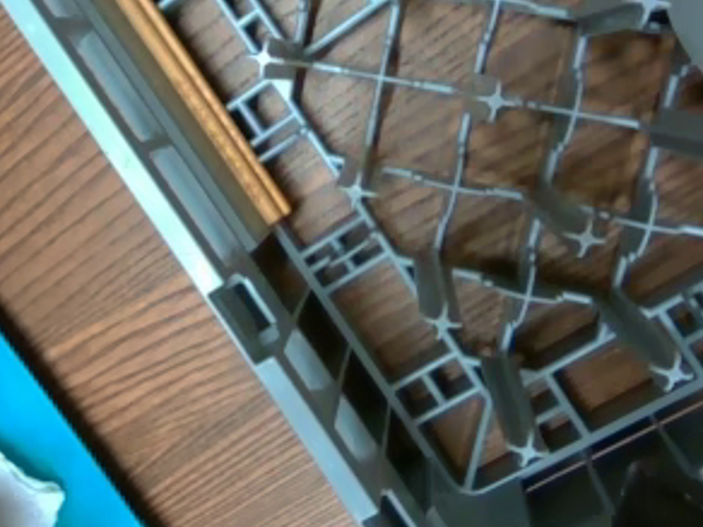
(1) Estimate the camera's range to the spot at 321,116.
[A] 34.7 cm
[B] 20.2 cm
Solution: A
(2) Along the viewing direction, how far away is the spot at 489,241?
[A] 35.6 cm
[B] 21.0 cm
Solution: A
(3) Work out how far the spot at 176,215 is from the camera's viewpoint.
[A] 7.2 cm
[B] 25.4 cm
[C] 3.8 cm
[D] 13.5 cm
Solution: B
